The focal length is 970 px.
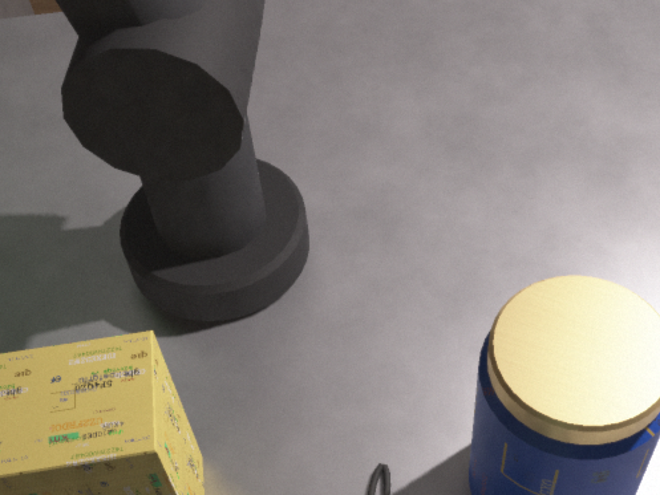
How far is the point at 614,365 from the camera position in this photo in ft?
1.335

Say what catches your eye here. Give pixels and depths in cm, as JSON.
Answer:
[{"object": "jar", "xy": [569, 413], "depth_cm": 39.4}, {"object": "box", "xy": [88, 459], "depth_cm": 40.8}]

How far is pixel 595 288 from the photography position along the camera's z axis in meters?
0.433

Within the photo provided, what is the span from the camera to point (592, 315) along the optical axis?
1.392ft

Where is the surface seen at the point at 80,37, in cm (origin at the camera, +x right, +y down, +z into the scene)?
(-12.1, -10.1, 48.5)

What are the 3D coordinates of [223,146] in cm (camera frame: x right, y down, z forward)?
(-5.3, -5.0, 49.6)

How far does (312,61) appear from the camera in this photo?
75.3 centimetres

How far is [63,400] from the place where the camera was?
1.402 feet

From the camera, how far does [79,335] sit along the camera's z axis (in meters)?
0.606

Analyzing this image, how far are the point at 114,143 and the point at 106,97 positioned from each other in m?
0.031

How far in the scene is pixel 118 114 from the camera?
0.484 metres

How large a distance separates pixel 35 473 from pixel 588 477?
236 mm

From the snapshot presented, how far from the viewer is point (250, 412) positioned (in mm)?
562
